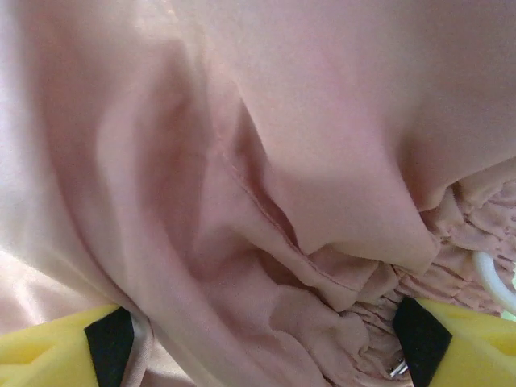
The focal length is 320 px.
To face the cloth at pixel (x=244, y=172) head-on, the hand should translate 1 cm left and 4 cm up.
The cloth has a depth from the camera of 8 cm.
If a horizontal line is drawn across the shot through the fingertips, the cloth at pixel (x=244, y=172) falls above it.
